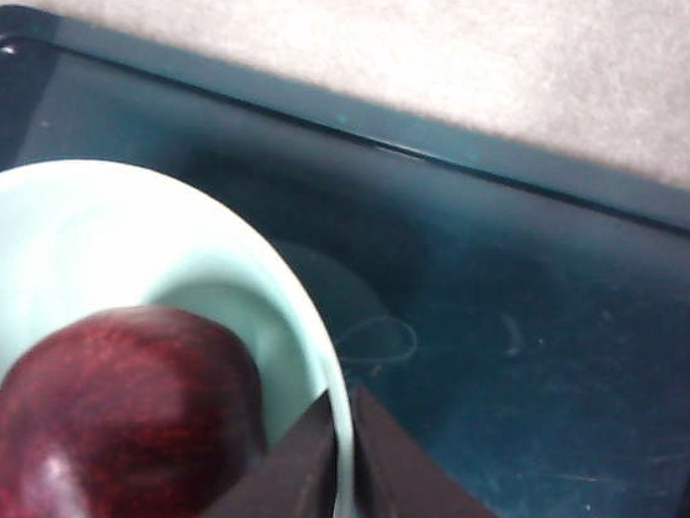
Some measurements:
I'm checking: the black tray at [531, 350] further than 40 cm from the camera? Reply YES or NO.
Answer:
NO
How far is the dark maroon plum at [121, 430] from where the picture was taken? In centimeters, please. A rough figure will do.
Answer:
10 cm
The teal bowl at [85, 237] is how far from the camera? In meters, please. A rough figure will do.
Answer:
0.14 m
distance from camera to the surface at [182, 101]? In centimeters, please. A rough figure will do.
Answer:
18 cm
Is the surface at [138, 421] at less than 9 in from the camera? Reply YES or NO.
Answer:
YES
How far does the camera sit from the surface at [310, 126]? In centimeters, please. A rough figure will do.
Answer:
17 cm
